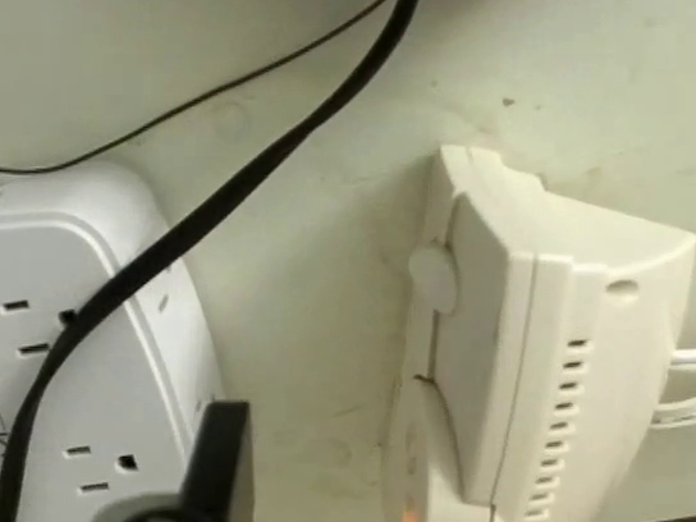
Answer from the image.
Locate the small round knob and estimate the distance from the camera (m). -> 434,276, 0.223 m
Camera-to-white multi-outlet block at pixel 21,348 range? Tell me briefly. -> Somewhere near 0.238 m.
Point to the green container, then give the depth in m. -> I can't find the green container in this picture.
